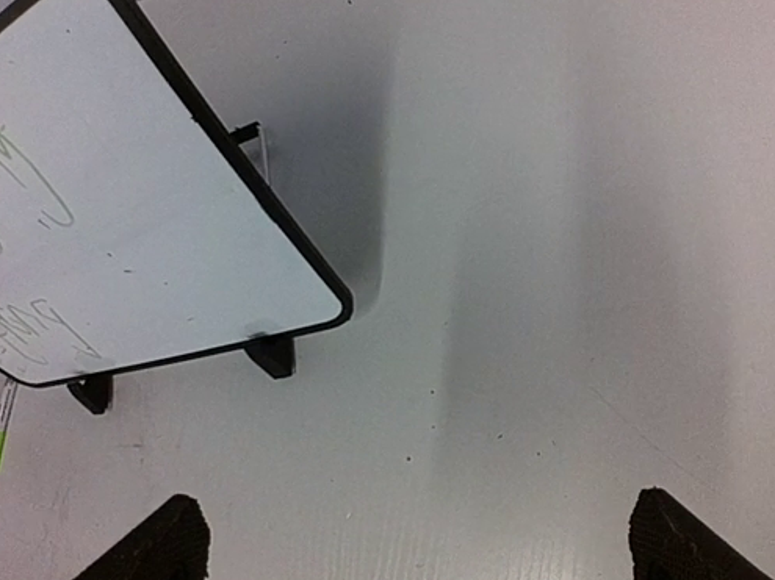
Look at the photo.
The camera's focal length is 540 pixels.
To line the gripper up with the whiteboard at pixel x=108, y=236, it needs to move 14.3 centimetres to the left.
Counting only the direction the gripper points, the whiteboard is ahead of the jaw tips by 13.8 centimetres.
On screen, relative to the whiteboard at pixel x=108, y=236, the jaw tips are lower.
